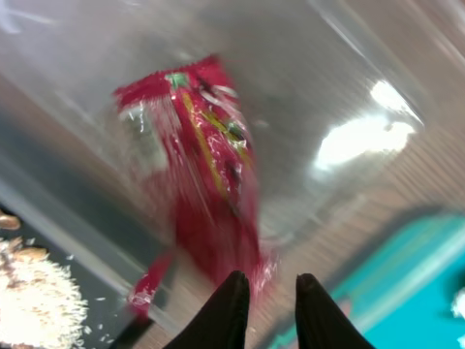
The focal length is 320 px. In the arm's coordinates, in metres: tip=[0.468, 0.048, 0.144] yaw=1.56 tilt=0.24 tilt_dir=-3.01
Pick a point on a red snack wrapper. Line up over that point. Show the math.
Red snack wrapper: at (189, 146)
Going straight down, the gripper lands at: (278, 177)
Error right in the picture ≈ -0.059 m
Error up in the picture ≈ 0.026 m
Picture right, in the arm's axes = (cos(yaw), sin(yaw)) = (cos(1.56), sin(1.56)) = (0.011, 1.000)
Picture up, in the arm's axes = (-sin(yaw), cos(yaw)) = (-1.000, 0.011)
Move = error right × picture right + error up × picture up = -0.059 × (0.011, 1.000) + 0.026 × (-1.000, 0.011) = (-0.027, -0.059) m
Goal = tip + move = (0.468, 0.048) + (-0.027, -0.059) = (0.441, -0.011) m
Length of the move = √((-0.027)² + (-0.059)²) = 0.065 m
Already lined up (within 0.02 m)? 0.065 ≥ 0.02, so no
